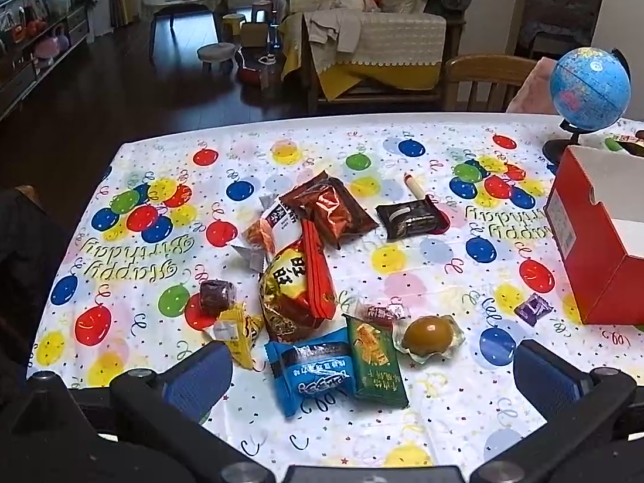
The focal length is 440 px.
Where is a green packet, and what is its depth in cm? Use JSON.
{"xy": [377, 359], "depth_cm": 37.2}
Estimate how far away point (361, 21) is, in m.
1.92
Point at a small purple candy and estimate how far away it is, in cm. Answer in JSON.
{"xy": [534, 308], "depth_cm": 45.7}
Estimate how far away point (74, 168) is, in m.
1.83
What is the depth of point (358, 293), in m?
0.46
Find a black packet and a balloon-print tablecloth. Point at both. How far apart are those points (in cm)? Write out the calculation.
Black packet: at (411, 217), depth ≈ 52.9 cm
Balloon-print tablecloth: at (437, 412), depth ≈ 36.3 cm
Difference across the image ≈ 17.9 cm
Depth difference = 52.9 - 36.3 = 16.6 cm
Distance = √(difference across the image² + depth difference²) = √(17.9² + 16.6²) = 24.4 cm
